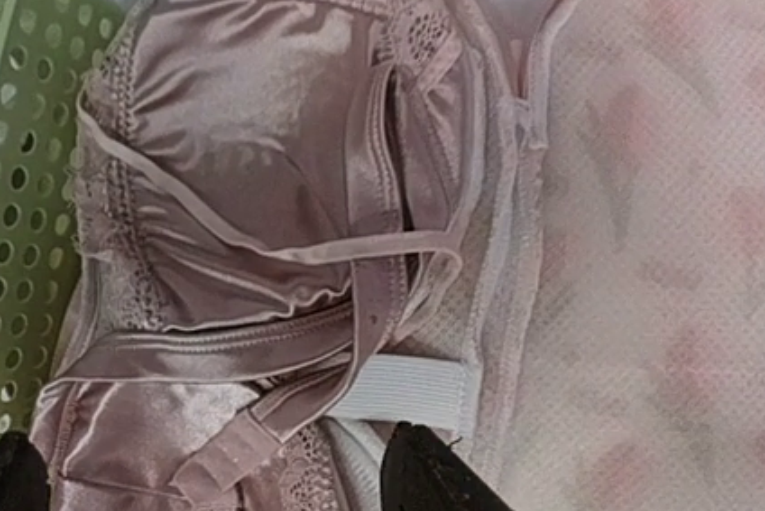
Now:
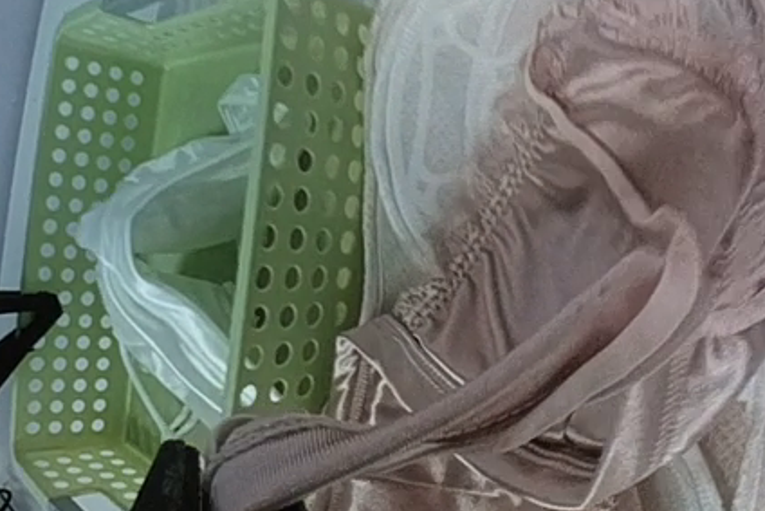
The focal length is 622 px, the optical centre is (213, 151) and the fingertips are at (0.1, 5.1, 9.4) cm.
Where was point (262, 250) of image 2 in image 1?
out of view
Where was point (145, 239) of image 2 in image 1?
out of view
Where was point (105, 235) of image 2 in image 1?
out of view
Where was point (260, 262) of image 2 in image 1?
out of view
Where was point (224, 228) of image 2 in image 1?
out of view
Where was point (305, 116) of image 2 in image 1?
[32, 99]
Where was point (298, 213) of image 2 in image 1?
[14, 191]
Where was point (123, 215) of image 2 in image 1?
out of view
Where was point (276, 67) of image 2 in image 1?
[9, 48]
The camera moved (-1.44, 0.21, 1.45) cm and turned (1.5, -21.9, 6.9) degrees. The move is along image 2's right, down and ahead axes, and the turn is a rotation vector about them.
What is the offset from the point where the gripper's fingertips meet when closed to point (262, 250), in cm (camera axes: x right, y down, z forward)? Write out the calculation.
Match in image 1: out of view, so can't triangulate
Estimated depth ≈ 21.6 cm
Right of the camera = (x − centre x) × depth ÷ focal length = (262 − 213) × 21.6 ÷ 622 = 1.7 cm
Down from the camera = (y − centre y) × depth ÷ focal length = (250 − 151) × 21.6 ÷ 622 = 3.4 cm
Offset = (right, down, depth) − fingertips = (1.7, 3.4, 21.6) − (0.1, 5.1, 9.4) = (1.6, -1.7, 12.2) cm
If I closed now, would that point be between the fingertips? no
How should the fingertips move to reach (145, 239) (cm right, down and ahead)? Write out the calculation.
Match in image 1: out of view, so can't triangulate
Estimated depth ≈ 24.0 cm
Right of the camera = (x − centre x) × depth ÷ focal length = (145 − 213) × 24.0 ÷ 622 = -2.6 cm
Down from the camera = (y − centre y) × depth ÷ focal length = (239 − 151) × 24.0 ÷ 622 = 3.4 cm
Offset = (right, down, depth) − fingertips = (-2.6, 3.4, 24.0) − (0.1, 5.1, 9.4) = (-2.7, -1.7, 14.6) cm
If I closed now, would that point be between the fingertips? no
